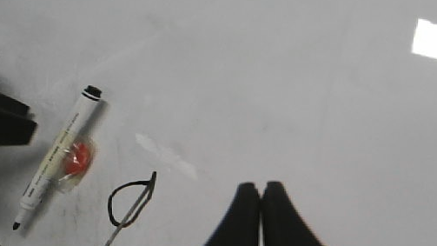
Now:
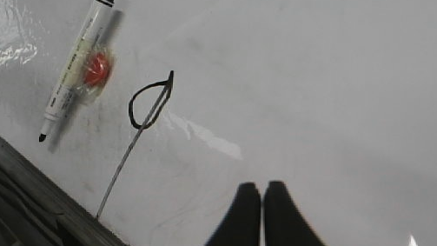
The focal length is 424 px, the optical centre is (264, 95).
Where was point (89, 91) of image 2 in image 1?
[67, 180]
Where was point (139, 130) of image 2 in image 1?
[117, 228]
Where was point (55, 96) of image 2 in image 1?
[33, 186]
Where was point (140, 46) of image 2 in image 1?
[123, 141]
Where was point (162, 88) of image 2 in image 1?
[144, 187]
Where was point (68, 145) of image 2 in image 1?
[41, 233]
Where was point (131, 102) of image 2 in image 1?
[111, 197]
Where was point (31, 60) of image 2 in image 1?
hidden
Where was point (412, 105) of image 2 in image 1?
[377, 244]
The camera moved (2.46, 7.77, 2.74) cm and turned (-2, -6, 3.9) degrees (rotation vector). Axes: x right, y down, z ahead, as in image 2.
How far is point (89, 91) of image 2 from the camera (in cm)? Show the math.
Same point in image 1: (67, 180)
Lens distortion: small
Corrected for the turn = (67, 180) rotated by (2, 6, -3.9) degrees = (125, 173)
Parallax in y = 173 − 91 = 82 px
Pixels from centre = 173 − 95 = 78 px
Depth = (focal length × move down − pixels from centre × move ahead) / parallax = (424 × 7.77 − 78 × 2.74) / 82 = (3294.48 − 213.72) / 82 = 3080.76 / 82 = 37.6 cm
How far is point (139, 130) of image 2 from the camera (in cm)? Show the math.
Same point in image 1: (117, 228)
Lens distortion: small
Corrected for the turn = (117, 228) rotated by (2, 6, -3.9) degrees = (175, 216)
Parallax in y = 216 − 130 = 86 px
Pixels from centre = 216 − 95 = 121 px
Depth = (focal length × move down − pixels from centre × move ahead) / parallax = (424 × 7.77 − 121 × 2.74) / 86 = (3294.48 − 331.54) / 86 = 2962.94 / 86 = 34.5 cm
